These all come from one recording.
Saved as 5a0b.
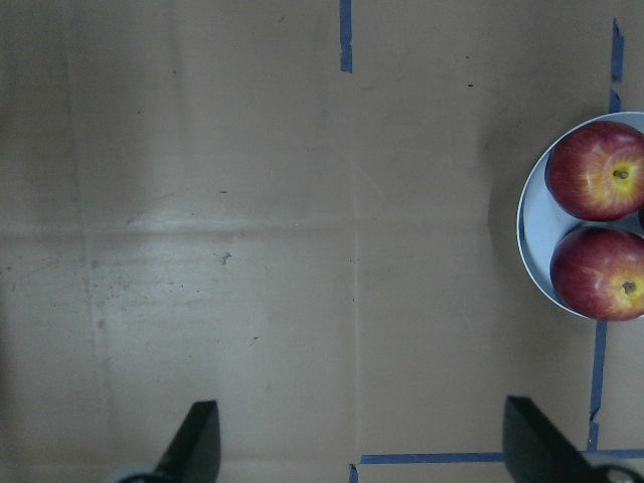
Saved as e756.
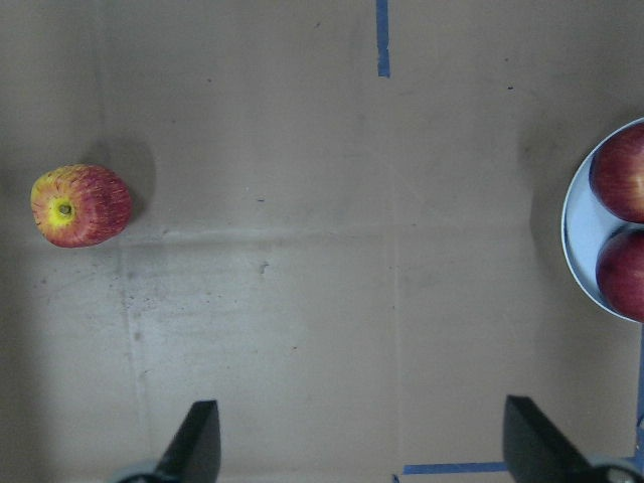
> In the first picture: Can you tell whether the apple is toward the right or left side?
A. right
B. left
A
